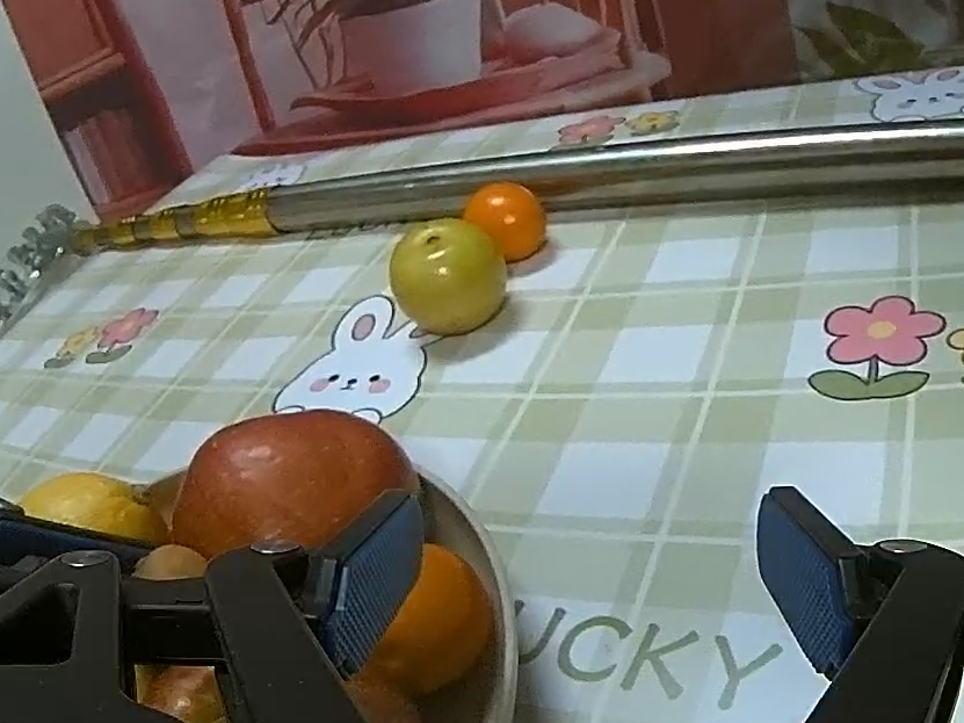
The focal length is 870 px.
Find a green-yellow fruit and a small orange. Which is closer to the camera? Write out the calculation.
Green-yellow fruit: pixel (446, 268), depth ≈ 34.0 cm
Small orange: pixel (504, 210), depth ≈ 38.8 cm
Comparison: 34.0 < 38.8
Closer: green-yellow fruit
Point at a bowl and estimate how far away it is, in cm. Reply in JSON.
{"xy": [498, 687], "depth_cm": 18.2}
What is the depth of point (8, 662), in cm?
6.7
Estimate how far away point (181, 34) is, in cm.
81.4
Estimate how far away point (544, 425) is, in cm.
29.7
